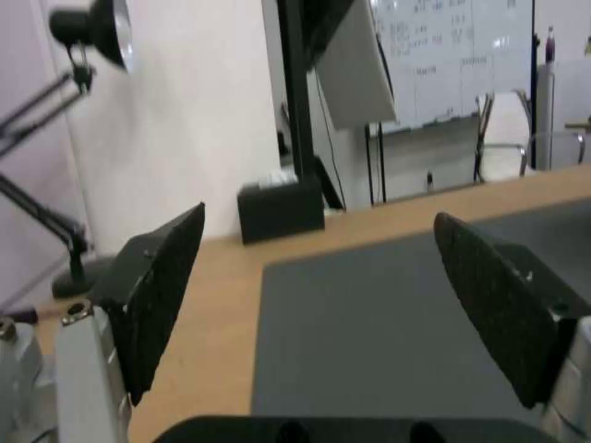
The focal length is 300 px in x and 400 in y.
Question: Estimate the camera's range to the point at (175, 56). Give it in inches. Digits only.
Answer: 29.9

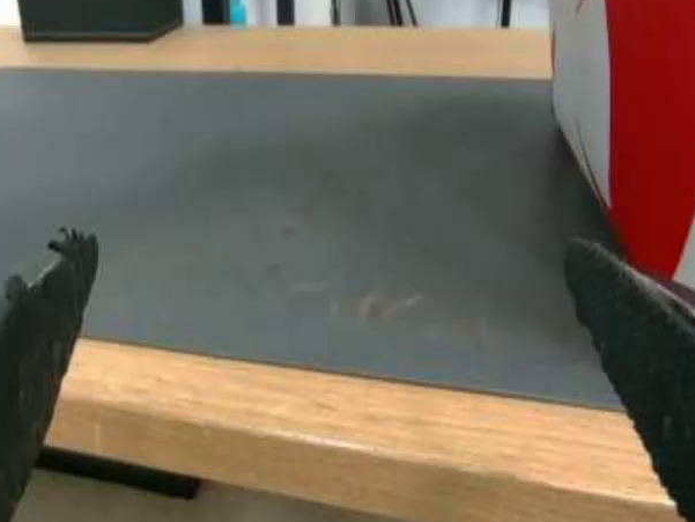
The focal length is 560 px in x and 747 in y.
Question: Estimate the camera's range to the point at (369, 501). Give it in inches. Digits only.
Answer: 9.1

